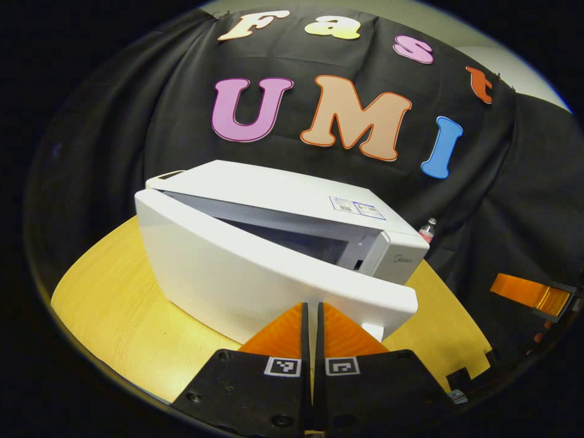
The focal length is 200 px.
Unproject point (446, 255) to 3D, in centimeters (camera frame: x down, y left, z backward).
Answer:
(20.6, -77.1, -73.2)

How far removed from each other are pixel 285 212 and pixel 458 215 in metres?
0.865

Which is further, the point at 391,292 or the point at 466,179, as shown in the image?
the point at 466,179

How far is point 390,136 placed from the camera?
0.555m

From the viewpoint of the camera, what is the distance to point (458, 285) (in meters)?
0.679

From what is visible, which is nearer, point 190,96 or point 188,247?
point 188,247

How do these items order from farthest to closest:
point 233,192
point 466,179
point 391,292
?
point 466,179, point 233,192, point 391,292

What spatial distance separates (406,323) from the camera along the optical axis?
332 mm

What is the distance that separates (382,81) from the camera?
469 millimetres

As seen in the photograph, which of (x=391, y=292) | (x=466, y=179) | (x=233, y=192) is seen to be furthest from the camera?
(x=466, y=179)

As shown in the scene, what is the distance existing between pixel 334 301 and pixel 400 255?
0.145 metres

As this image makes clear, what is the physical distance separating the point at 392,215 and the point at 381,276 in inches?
4.87

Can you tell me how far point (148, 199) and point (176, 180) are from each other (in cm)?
9.6

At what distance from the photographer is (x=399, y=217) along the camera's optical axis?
295 mm

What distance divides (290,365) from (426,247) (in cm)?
24.5

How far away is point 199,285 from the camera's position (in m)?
0.190

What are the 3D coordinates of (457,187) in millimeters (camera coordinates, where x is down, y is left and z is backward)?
(-155, -675, -578)

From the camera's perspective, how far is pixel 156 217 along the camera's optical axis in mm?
170

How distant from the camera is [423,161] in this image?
1.908ft

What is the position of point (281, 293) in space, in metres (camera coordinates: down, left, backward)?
(0.067, 0.009, -0.143)

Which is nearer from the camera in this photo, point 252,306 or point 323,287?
point 323,287

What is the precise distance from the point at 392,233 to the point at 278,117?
60.1 centimetres

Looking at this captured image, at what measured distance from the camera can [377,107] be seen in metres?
0.520
